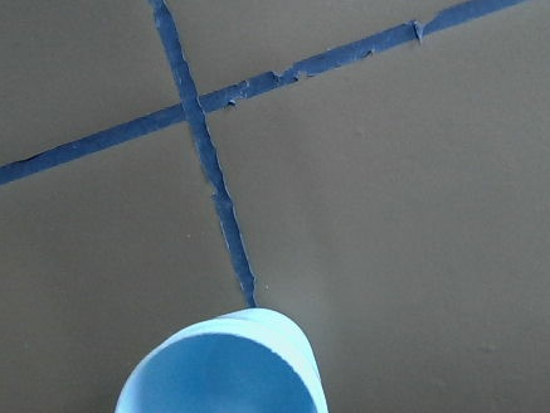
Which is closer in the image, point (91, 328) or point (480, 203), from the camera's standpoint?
point (480, 203)

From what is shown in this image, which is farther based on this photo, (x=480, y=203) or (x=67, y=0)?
(x=67, y=0)

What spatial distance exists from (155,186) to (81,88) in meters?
0.069

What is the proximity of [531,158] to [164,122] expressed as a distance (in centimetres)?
19.3

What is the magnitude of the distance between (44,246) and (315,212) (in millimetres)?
150

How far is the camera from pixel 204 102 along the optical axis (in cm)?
31.2

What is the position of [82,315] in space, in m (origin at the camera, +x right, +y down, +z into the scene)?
(-0.104, 0.059, 0.320)

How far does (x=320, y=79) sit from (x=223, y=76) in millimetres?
52

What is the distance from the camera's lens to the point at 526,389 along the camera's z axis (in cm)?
29.5

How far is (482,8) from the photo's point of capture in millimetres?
296

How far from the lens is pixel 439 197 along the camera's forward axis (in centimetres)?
29.9

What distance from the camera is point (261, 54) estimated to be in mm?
309

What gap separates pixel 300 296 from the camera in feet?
1.008

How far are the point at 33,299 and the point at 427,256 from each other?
214 millimetres

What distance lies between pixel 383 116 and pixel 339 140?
26 mm

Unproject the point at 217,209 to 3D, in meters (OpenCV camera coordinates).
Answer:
(-0.031, 0.002, 0.312)

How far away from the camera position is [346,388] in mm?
305

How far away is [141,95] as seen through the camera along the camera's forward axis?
1.037 ft

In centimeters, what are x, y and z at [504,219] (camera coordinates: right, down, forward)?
(11.7, 0.7, 29.6)

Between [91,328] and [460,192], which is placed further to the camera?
[91,328]

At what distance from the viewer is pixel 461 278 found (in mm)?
298
